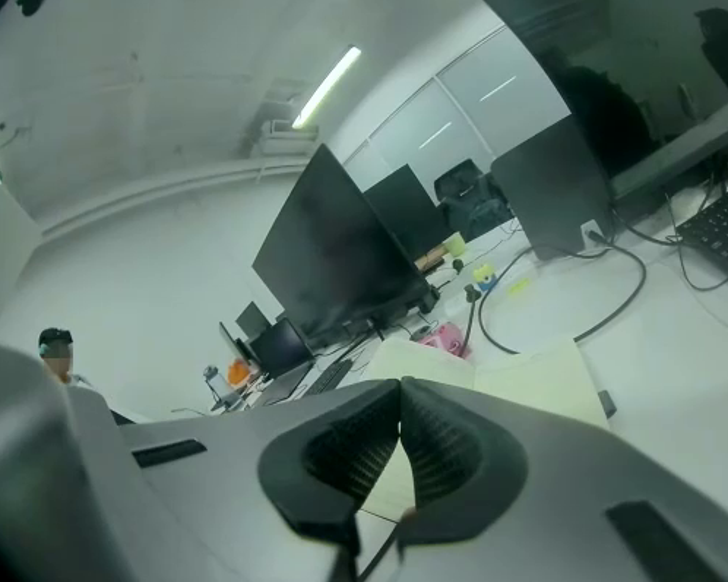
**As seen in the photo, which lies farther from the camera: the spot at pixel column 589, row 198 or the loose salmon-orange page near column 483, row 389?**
Not in this picture.

**Point to a page, then give the depth in cm.**
column 550, row 378, 19.4 centimetres

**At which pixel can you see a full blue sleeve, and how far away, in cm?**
Not in this picture.

**For this image, determine the depth of the spot at pixel column 271, row 187. Answer in cm.**
Approximately 346.7 centimetres.

